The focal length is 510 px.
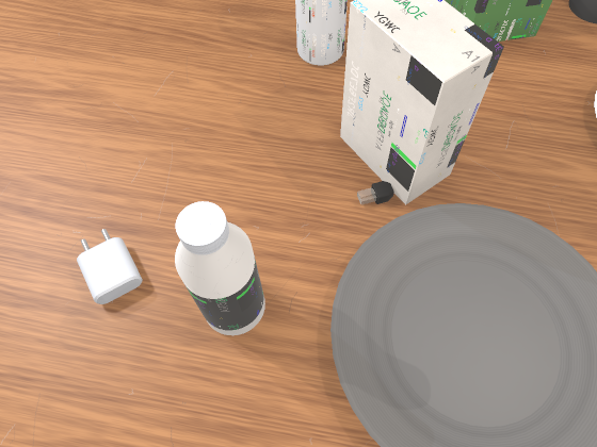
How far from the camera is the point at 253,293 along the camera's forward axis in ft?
1.22

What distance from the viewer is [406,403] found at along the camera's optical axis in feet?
1.26

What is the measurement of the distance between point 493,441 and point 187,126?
39.9 cm

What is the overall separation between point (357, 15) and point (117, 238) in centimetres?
27.3

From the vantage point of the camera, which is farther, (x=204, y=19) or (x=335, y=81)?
(x=204, y=19)

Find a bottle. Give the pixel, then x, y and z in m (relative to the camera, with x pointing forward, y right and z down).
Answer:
(219, 268), at (0.321, -0.050, 0.028)

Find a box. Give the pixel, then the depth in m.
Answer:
(412, 83), 0.363 m

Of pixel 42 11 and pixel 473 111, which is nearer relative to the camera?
pixel 473 111

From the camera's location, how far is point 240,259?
0.33 meters

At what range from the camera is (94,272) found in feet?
1.41

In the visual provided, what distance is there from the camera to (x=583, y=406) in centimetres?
37.8

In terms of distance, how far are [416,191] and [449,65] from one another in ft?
0.48

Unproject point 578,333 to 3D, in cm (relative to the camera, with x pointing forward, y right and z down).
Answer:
(40.6, 22.6, 8.9)

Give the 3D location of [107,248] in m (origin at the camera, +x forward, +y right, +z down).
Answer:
(0.441, -0.164, 0.021)

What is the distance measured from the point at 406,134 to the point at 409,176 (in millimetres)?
46

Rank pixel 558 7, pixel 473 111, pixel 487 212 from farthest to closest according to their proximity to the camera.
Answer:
pixel 558 7
pixel 487 212
pixel 473 111

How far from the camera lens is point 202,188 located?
491mm

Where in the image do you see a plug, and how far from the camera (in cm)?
(376, 193), 46.7 cm

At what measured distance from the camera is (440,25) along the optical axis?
359 millimetres

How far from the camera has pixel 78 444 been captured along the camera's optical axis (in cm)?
38.7

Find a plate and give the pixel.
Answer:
[482,344]
